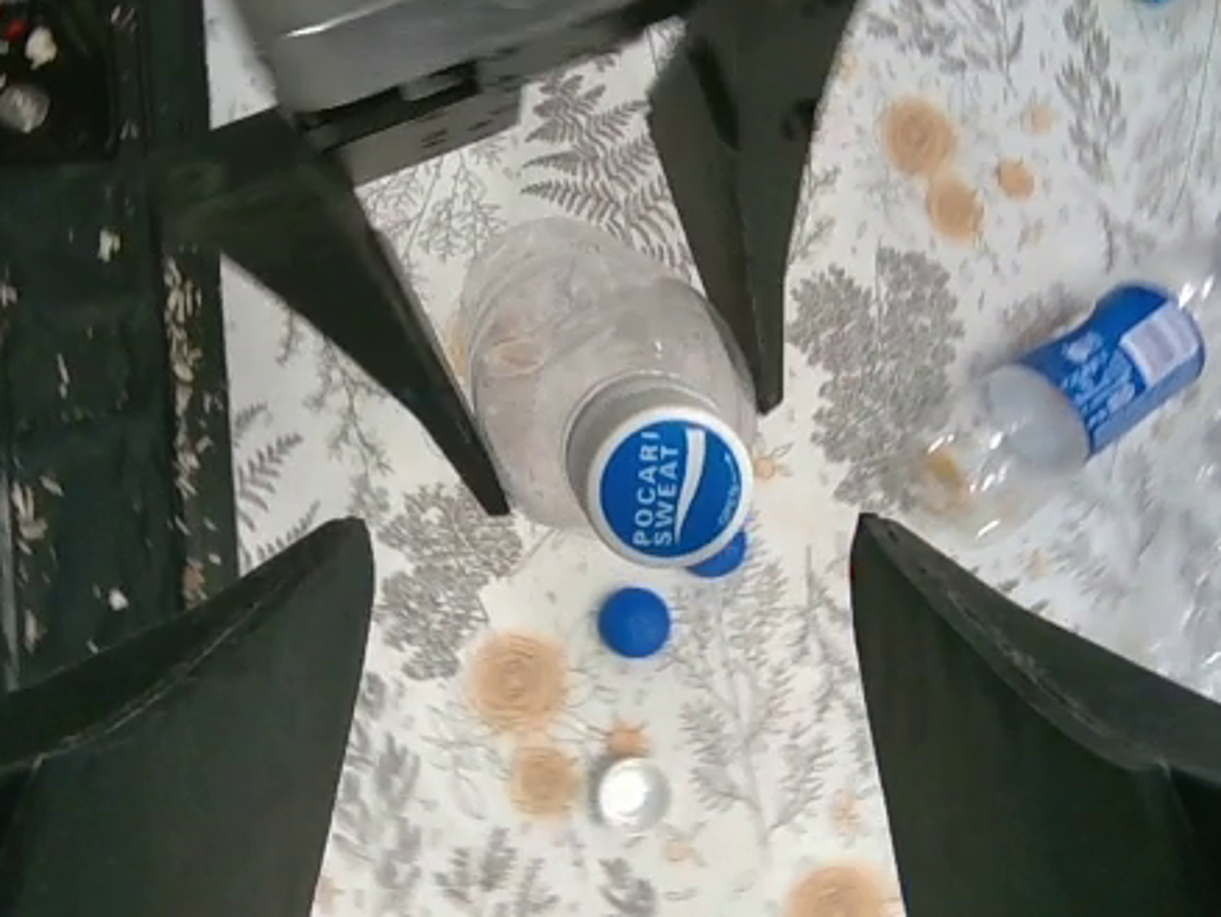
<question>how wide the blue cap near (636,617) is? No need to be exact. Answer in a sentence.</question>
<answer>Measured across, the blue cap near (636,617) comes to 0.03 m.</answer>
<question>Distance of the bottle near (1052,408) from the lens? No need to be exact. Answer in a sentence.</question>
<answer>The bottle near (1052,408) lies at roughly 0.48 m from the camera.</answer>
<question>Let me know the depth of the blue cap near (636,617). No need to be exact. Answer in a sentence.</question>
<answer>The blue cap near (636,617) has a depth from the camera of 0.47 m.</answer>
